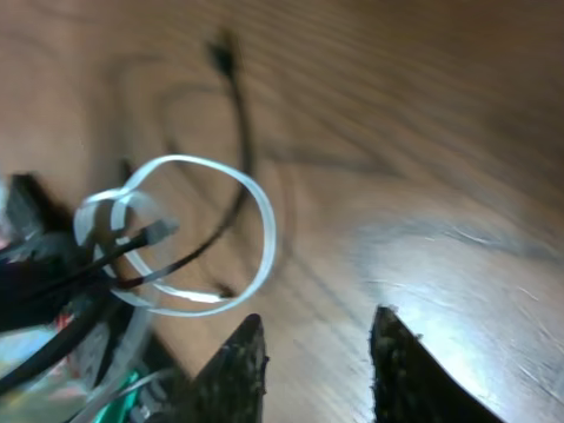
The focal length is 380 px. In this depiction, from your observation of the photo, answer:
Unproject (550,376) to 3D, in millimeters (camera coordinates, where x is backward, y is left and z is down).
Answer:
(-139, -103, 64)

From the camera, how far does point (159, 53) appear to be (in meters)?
0.319

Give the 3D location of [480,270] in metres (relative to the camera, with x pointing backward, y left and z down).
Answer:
(-0.156, -0.084, 0.025)

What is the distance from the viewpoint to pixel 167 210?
0.307m

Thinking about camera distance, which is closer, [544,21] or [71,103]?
[544,21]

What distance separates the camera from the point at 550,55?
0.462 feet

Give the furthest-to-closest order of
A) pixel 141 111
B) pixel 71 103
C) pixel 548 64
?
pixel 71 103 → pixel 141 111 → pixel 548 64

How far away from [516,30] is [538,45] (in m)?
0.011

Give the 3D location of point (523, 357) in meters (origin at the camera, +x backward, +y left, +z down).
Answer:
(-0.145, -0.096, 0.058)

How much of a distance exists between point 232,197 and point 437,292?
0.473 ft

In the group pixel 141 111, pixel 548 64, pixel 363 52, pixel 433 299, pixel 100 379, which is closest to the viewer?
pixel 548 64

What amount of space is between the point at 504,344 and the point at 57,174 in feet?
1.537

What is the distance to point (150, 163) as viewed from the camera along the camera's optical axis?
12.79 inches

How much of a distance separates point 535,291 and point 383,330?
98 millimetres

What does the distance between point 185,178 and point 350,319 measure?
0.542 ft

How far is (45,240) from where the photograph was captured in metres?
0.394

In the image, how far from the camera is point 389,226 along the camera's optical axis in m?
0.184

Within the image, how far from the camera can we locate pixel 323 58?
212 millimetres

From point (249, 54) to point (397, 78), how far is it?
0.110 m

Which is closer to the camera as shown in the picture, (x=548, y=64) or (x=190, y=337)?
(x=548, y=64)

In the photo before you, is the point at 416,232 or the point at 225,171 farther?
the point at 225,171

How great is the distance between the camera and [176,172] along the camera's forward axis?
301mm

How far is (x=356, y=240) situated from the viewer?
0.643ft
